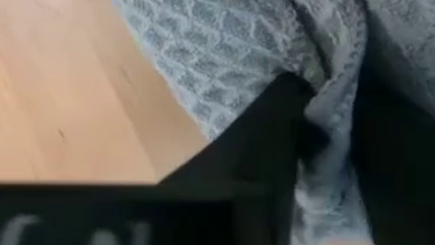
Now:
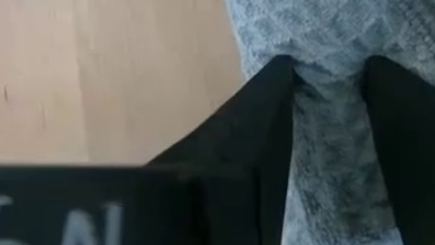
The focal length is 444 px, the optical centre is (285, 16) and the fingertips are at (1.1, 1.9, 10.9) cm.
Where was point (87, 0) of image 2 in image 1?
[95, 23]
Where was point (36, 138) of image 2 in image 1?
[98, 161]
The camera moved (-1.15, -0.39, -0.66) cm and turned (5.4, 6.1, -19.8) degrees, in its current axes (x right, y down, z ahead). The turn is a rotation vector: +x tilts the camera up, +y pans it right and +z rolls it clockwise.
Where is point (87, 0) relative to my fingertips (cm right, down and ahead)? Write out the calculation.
Match in image 1: (95, 23)
Lens distortion: small
Without the rotation = (95, 23) rotated by (-5.4, -6.1, 19.8) degrees = (40, -11)
Shift in x = 40 - 87 = -47 px
Pixels from centre = 40 - 285 = -245 px
Depth = (focal length * move right - pixels from centre * move ahead) / shift = (444 * (-1.15) - (-245) * (-0.66)) / (-47) = (-510.6 - 161.7) / (-47) = -672.3 / (-47) = 14.3 cm
Right of the camera = (x - centre x) * depth / focal length = (87 - 285) * 14.3 / 444 = -6.4 cm
Down from the camera = (y - centre y) * depth / focal length = (0 - 16) * 14.3 / 444 = -0.5 cm
Offset = (right, down, depth) - fingertips = (-6.4, -0.5, 14.3) - (1.1, 1.9, 10.9) = (-7.5, -2.4, 3.4) cm
Is that point where the fingertips would close? no
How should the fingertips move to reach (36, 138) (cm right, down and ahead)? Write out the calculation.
Match in image 1: (98, 161)
Lens distortion: small
Without the rotation = (98, 161) rotated by (-5.4, -6.1, 19.8) degrees = (-17, 130)
Shift in x = -17 - 36 = -53 px
Pixels from centre = -17 - 285 = -302 px
Depth = (focal length * move right - pixels from centre * move ahead) / shift = (444 * (-1.15) - (-302) * (-0.66)) / (-53) = (-510.6 - 199.32) / (-53) = -709.92 / (-53) = 13.4 cm
Right of the camera = (x - centre x) * depth / focal length = (36 - 285) * 13.4 / 444 = -7.5 cm
Down from the camera = (y - centre y) * depth / focal length = (138 - 16) * 13.4 / 444 = 3.7 cm
Offset = (right, down, depth) - fingertips = (-7.5, 3.7, 13.4) - (1.1, 1.9, 10.9) = (-8.6, 1.8, 2.5) cm
Is that point where the fingertips would close? no
